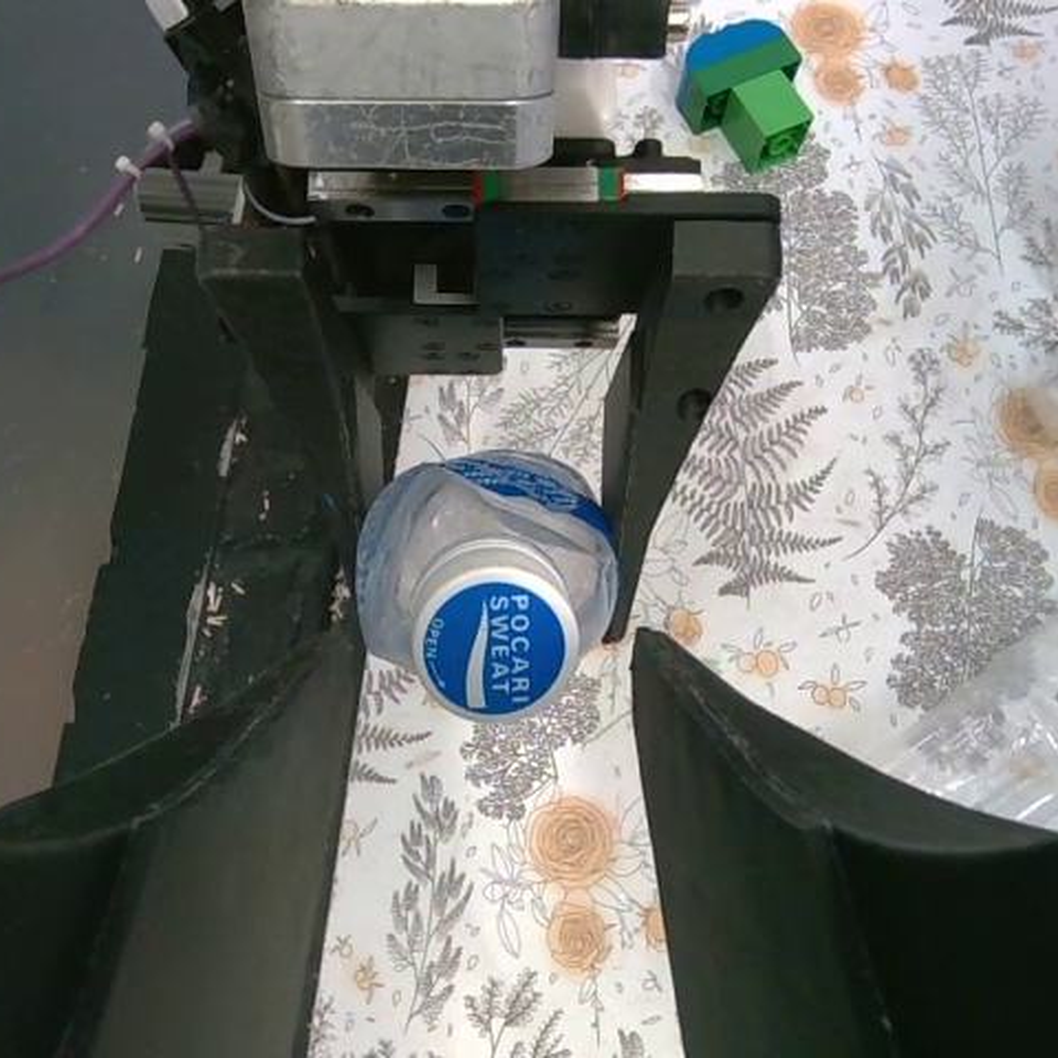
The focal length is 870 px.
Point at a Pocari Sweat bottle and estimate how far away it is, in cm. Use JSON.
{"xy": [486, 560], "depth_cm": 15.3}
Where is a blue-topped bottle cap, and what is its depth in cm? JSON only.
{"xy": [494, 618], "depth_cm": 14.9}
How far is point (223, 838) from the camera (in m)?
0.08
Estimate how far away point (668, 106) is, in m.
0.52
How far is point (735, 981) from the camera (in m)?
0.08
